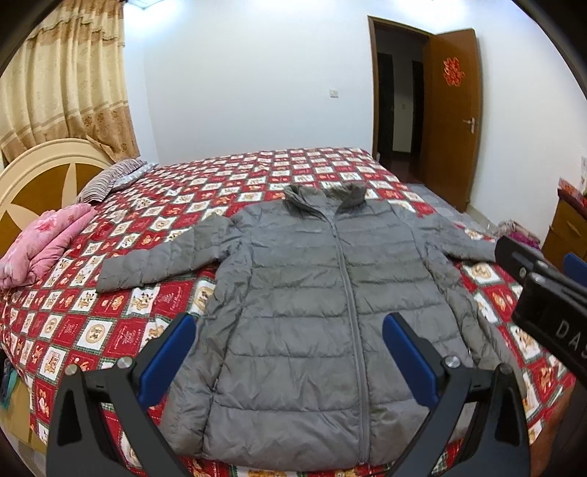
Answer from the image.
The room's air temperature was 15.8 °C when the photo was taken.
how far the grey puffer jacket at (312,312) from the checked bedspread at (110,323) 0.392 m.
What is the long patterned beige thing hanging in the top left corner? It is a curtain.
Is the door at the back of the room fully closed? No, it's open.
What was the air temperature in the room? 15.8 °C
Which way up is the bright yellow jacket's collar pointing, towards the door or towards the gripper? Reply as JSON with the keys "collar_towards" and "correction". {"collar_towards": "door", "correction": "The jacket is grey, not bright yellow."}
